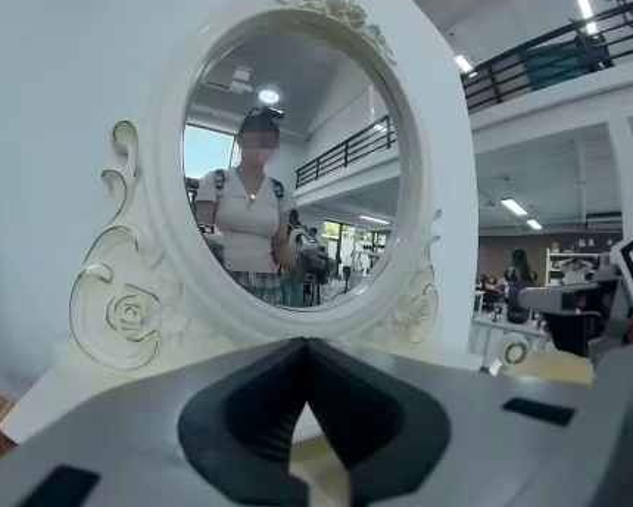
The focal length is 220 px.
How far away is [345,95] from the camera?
0.407 meters

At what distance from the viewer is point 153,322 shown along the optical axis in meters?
0.229

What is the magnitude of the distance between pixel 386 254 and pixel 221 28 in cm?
50.5

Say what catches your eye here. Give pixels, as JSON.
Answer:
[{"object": "mirror", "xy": [292, 165]}]

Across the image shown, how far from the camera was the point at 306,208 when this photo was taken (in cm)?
37.8

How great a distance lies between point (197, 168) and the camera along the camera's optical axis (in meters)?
0.268

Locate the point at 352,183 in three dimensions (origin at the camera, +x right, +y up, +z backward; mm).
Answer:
(73, 138, -425)

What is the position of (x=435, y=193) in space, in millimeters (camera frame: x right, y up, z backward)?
(292, 140, -500)

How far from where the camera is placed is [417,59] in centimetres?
50.0

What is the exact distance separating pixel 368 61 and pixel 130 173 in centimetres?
53.3

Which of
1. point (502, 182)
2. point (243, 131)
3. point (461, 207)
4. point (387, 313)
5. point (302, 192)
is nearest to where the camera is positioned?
point (243, 131)

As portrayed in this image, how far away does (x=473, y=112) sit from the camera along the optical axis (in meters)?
2.302

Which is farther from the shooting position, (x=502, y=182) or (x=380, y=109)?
(x=502, y=182)

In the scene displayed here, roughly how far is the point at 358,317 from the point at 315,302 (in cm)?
7.8

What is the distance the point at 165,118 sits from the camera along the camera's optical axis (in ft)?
0.688

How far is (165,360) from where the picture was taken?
24.2cm

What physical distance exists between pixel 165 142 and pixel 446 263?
0.644 metres

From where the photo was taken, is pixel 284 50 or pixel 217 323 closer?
pixel 217 323
